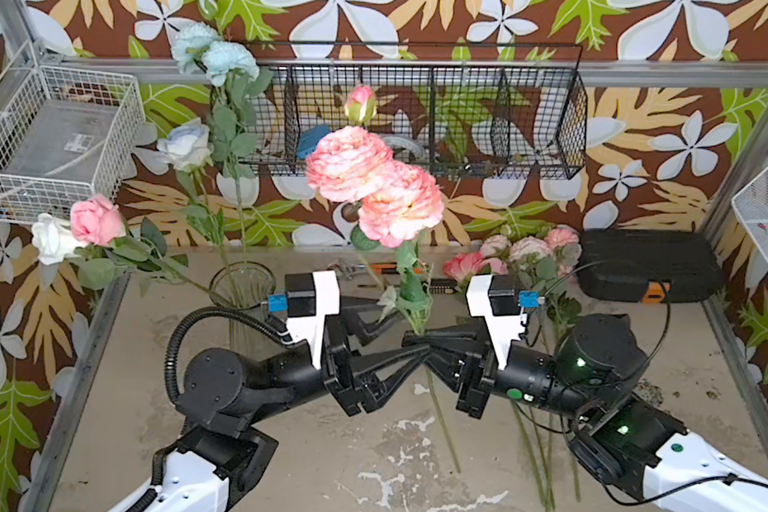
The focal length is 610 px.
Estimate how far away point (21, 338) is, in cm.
93.6
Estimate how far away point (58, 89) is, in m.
0.954
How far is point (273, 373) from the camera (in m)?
0.606
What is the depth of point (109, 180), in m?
0.849
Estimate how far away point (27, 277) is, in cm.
95.4
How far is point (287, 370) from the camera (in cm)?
59.1
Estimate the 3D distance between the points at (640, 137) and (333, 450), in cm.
76.0
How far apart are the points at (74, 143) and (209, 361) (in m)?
0.534
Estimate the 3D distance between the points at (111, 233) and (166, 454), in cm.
25.8
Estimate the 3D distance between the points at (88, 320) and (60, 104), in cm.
40.4
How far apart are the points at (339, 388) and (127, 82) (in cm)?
65.6
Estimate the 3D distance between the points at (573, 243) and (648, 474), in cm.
67.4
